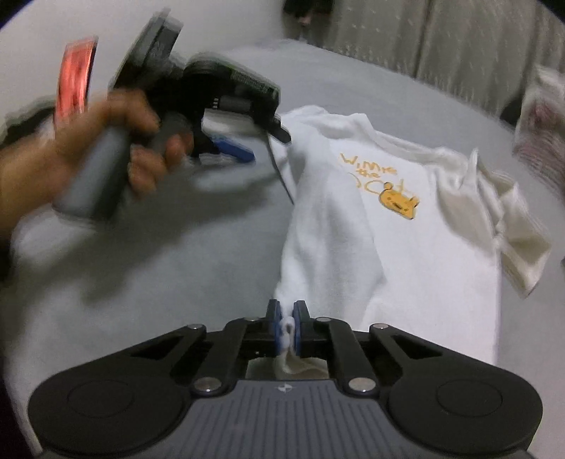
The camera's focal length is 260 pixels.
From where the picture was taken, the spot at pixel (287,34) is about 80.9 in away.
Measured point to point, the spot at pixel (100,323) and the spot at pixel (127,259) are 2.6 in apart.
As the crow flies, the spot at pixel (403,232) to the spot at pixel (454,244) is 2.8 in.
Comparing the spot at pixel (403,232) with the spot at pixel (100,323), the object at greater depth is the spot at pixel (403,232).
